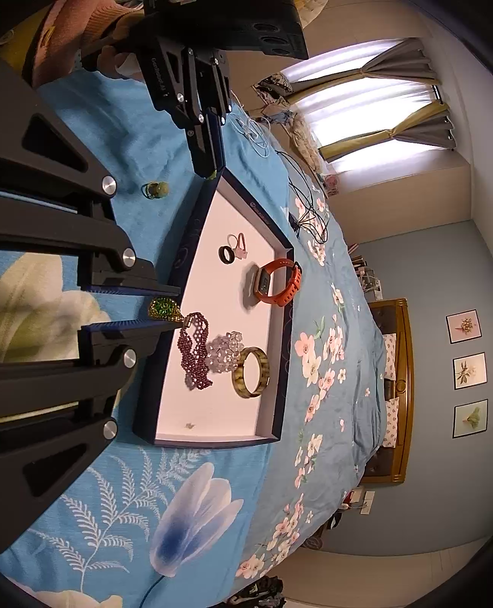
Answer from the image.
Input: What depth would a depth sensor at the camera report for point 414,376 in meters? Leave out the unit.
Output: 1.57
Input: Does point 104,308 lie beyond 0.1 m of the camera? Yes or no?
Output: Yes
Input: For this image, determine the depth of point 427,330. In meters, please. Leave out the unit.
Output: 1.67
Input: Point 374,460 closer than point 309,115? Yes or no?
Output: Yes
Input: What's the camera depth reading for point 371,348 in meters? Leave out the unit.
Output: 1.55
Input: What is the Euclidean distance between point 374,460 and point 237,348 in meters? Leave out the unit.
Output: 2.07
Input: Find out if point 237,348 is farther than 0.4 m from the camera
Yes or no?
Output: No
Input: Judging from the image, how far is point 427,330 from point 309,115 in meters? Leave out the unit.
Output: 2.48
